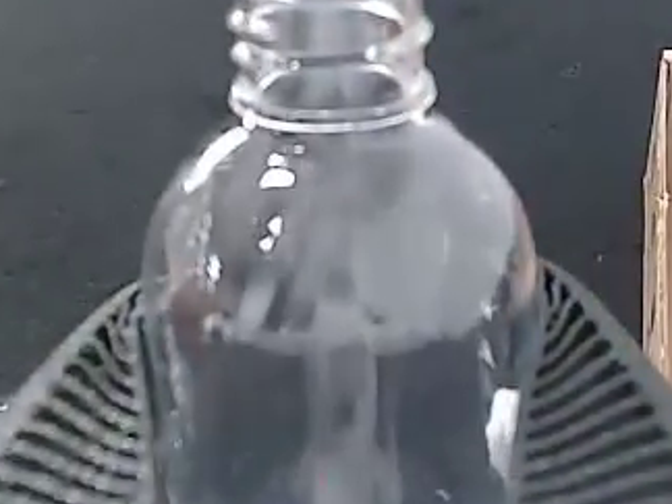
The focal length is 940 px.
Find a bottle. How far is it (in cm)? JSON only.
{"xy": [341, 278], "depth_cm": 9.5}
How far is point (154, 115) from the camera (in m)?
0.415
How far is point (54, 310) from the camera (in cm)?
32.9
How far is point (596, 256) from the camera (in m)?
0.346
